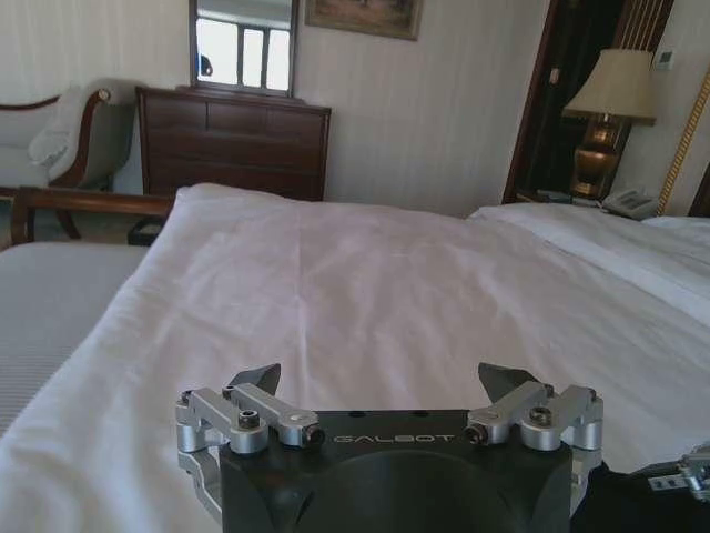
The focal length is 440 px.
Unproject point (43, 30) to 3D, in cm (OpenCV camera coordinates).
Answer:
(-191.8, -148.3, 267.9)

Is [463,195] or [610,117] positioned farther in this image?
[463,195]

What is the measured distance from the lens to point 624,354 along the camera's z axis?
68.9 centimetres

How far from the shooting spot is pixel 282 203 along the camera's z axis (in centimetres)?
129.7

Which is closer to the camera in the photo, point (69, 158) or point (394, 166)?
point (69, 158)

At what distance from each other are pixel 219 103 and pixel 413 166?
1.49m

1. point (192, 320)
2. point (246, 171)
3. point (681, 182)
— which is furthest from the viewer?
point (246, 171)

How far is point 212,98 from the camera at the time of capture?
2556 mm

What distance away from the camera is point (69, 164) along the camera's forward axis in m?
2.34

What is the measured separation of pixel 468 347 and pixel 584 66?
3124 mm

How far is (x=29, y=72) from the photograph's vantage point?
2.75 meters

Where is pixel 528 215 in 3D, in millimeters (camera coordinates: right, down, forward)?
(584, -188, 1474)

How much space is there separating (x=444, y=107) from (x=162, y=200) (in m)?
2.47

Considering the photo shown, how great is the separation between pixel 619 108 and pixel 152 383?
228.6cm

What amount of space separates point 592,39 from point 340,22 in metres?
1.70

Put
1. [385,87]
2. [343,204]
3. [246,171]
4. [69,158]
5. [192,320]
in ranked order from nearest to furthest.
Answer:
[192,320] < [343,204] < [69,158] < [246,171] < [385,87]

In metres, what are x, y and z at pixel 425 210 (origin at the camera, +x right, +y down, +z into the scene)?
(0.556, -0.489, 3.497)

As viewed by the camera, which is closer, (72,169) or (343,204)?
(343,204)

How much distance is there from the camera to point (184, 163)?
8.734 feet

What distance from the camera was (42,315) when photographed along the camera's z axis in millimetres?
920

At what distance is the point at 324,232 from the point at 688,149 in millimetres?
1862

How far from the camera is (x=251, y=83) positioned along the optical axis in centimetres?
295.8

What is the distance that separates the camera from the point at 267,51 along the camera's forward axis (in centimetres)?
289.8
